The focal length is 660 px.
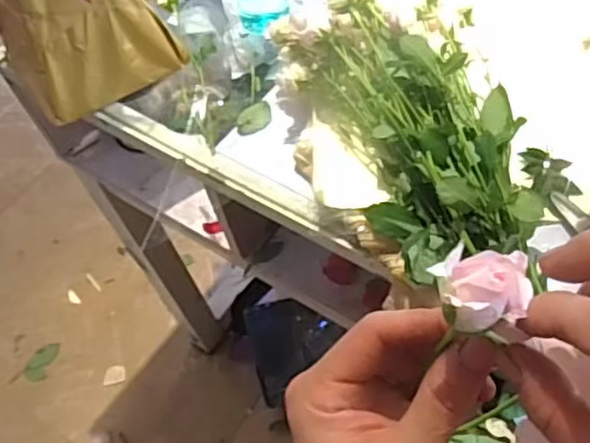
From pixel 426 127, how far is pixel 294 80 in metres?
0.153

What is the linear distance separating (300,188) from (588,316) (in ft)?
1.541

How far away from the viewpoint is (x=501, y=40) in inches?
28.82

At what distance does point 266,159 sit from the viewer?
67.4cm

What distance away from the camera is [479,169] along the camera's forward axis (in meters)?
0.537

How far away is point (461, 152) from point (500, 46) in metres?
0.248

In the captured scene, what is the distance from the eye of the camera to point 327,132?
2.089 ft

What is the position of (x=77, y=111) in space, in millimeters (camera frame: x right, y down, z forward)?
(-219, -116, 732)

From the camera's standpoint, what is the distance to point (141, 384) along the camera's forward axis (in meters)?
1.436

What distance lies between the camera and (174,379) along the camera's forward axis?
55.95 inches

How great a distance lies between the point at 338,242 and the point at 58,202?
4.398 ft

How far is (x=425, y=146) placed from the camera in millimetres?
549

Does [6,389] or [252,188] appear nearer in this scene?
[252,188]

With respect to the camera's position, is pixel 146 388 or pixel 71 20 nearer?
pixel 71 20

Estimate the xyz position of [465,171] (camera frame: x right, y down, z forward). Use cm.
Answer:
(14.6, -4.3, 55.2)

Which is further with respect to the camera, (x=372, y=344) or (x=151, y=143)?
(x=151, y=143)

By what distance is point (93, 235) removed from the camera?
1.689 metres

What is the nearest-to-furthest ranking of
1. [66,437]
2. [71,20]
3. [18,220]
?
[71,20] < [66,437] < [18,220]

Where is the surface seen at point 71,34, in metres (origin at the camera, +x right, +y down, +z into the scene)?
(-0.212, -0.183, 0.683)

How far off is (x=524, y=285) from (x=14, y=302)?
1530 mm

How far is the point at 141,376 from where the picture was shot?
1451 mm

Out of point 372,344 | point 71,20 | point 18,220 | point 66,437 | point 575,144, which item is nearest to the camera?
point 372,344

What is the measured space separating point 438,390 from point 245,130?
492 millimetres
